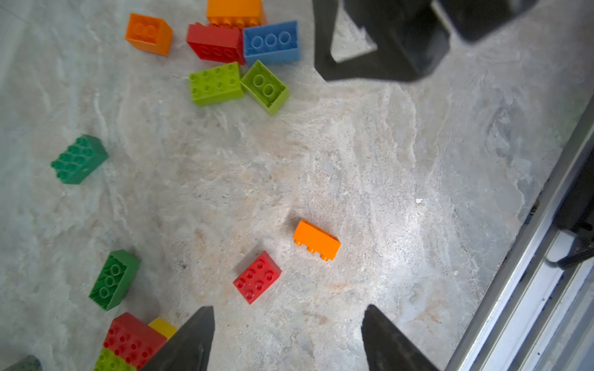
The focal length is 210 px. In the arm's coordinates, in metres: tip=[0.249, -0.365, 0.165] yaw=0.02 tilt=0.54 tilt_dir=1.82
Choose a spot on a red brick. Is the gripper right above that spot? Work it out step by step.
Red brick: pixel (256, 276)
Where the gripper would land: (306, 247)
Offset right in the picture ~ -0.056 m
Offset up in the picture ~ -0.030 m
Picture right, in the arm's axes = (cos(yaw), sin(yaw)) = (cos(0.02), sin(0.02)) = (1.000, 0.020)
Picture up, in the arm's axes = (-sin(yaw), cos(yaw)) = (-0.020, 1.000)
Move = offset right * picture right + offset up * picture up = -0.056 * (1.000, 0.020) + (-0.030) * (-0.020, 1.000) = (-0.055, -0.031) m
Goal = tip + move = (0.249, -0.365) + (-0.055, -0.031) = (0.194, -0.396) m
Length of the move = sqrt((-0.055)**2 + (-0.031)**2) = 0.063 m
Lined up (within 0.02 m)? 0.063 >= 0.02, so no
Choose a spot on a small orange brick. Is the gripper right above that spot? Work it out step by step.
Small orange brick: pixel (316, 239)
Where the gripper would land: (306, 247)
Offset right in the picture ~ 0.011 m
Offset up in the picture ~ 0.011 m
Picture right, in the arm's axes = (cos(yaw), sin(yaw)) = (cos(0.02), sin(0.02)) = (1.000, 0.020)
Picture up, in the arm's axes = (-sin(yaw), cos(yaw)) = (-0.020, 1.000)
Move = offset right * picture right + offset up * picture up = 0.011 * (1.000, 0.020) + 0.011 * (-0.020, 1.000) = (0.011, 0.011) m
Goal = tip + move = (0.249, -0.365) + (0.011, 0.011) = (0.260, -0.354) m
Length of the move = sqrt(0.011**2 + 0.011**2) = 0.016 m
Lined up (within 0.02 m)? 0.016 < 0.02, so yes
